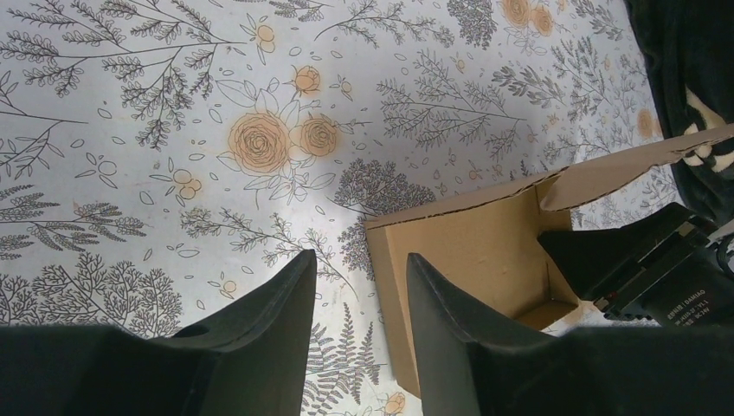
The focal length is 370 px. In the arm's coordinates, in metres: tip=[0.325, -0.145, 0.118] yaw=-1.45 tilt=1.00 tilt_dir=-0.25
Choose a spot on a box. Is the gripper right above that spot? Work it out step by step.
Box: pixel (473, 231)
Going straight down, the gripper lands at: (281, 244)
Error right in the picture: about 0.170 m
Error up in the picture: about 0.009 m
Picture right, in the arm's axes = (cos(yaw), sin(yaw)) = (cos(-1.45), sin(-1.45)) = (0.121, -0.993)
Picture up, in the arm's axes = (-sin(yaw), cos(yaw)) = (0.993, 0.121)
Move = error right * picture right + error up * picture up = 0.170 * (0.121, -0.993) + 0.009 * (0.993, 0.121) = (0.030, -0.168) m
Goal = tip + move = (0.325, -0.145) + (0.030, -0.168) = (0.355, -0.313) m
Length of the move = sqrt(0.030^2 + (-0.168)^2) = 0.171 m
Lined up (within 0.02 m)? 0.171 >= 0.02, so no
